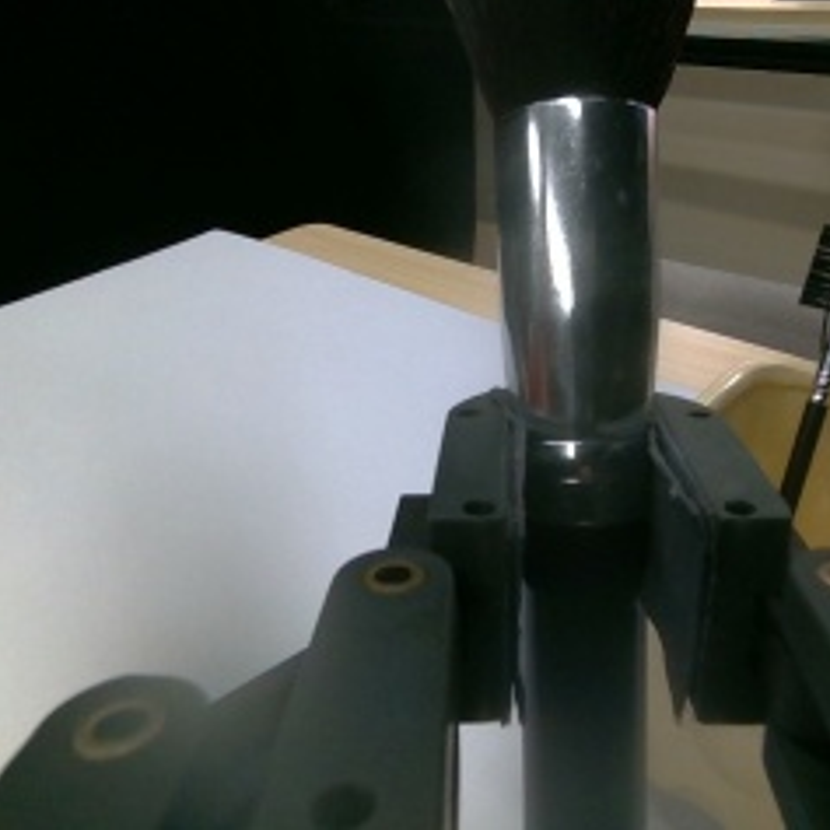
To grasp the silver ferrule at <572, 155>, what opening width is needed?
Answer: 0.016 m
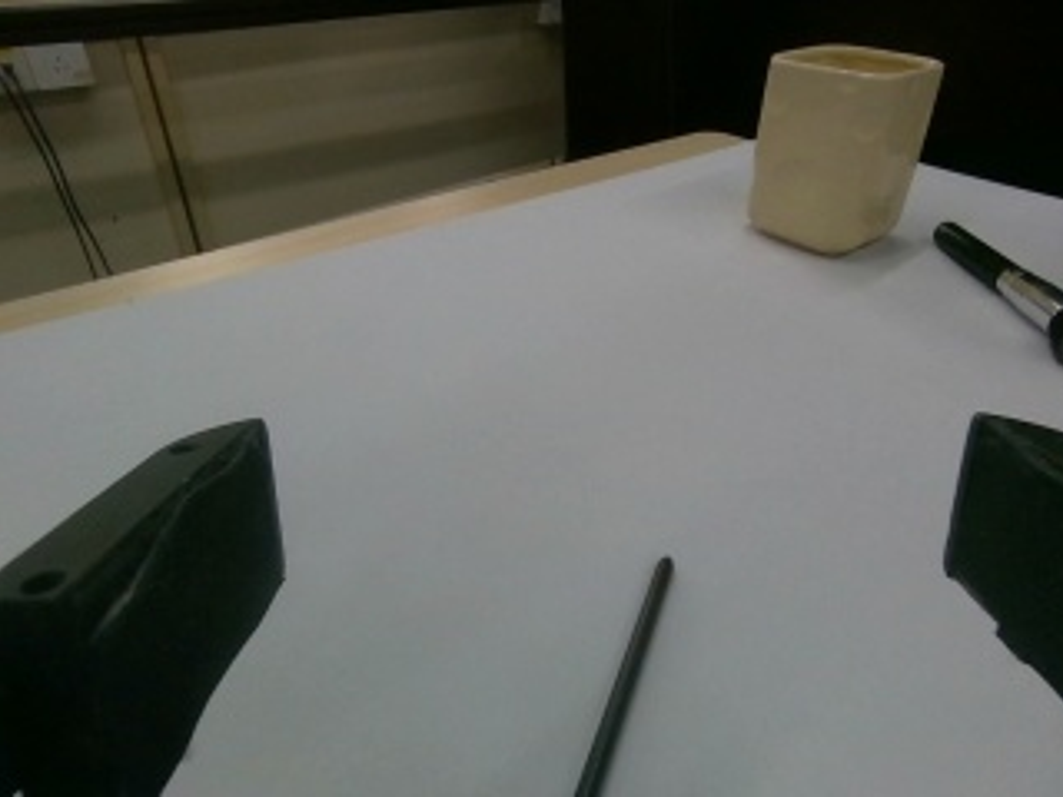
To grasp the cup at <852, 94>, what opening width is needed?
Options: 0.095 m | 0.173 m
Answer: 0.095 m
